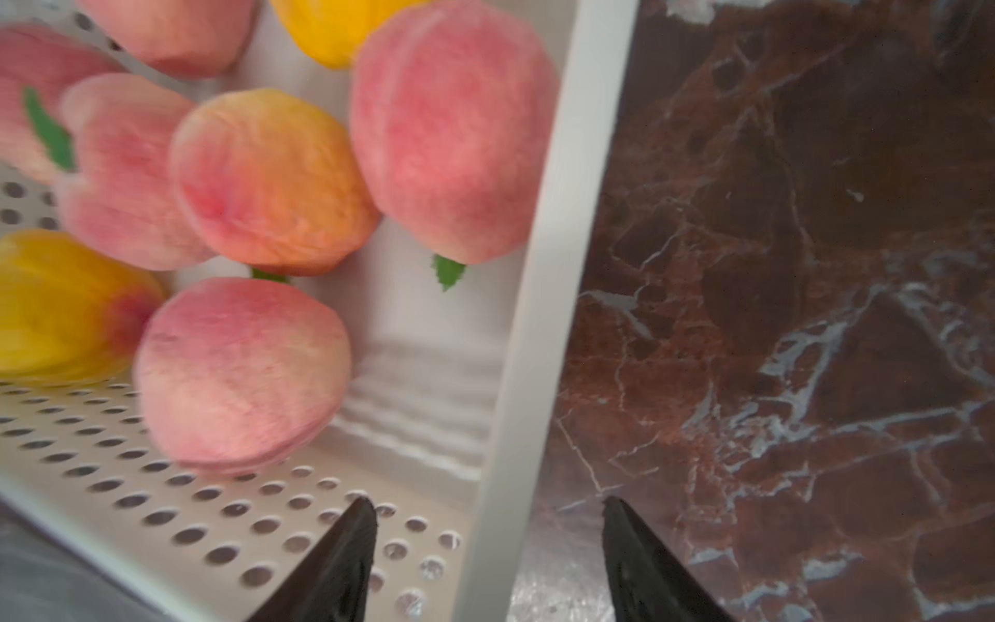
The gap from the gripper tips to the pink peach at (119,210) is around 0.177 metres.
To grasp the basket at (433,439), the jaws have to slide left.
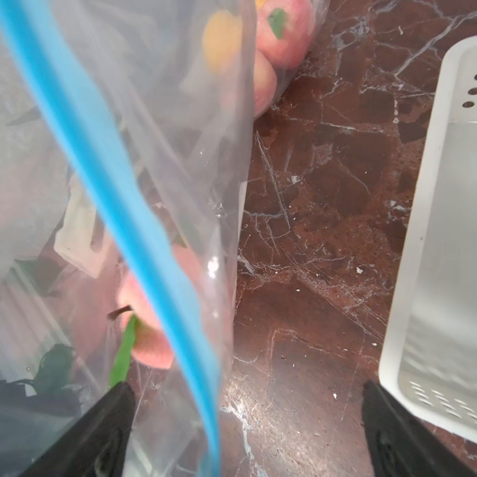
The gap from the gripper tips to the peach at (284,17) is around 0.353 metres.
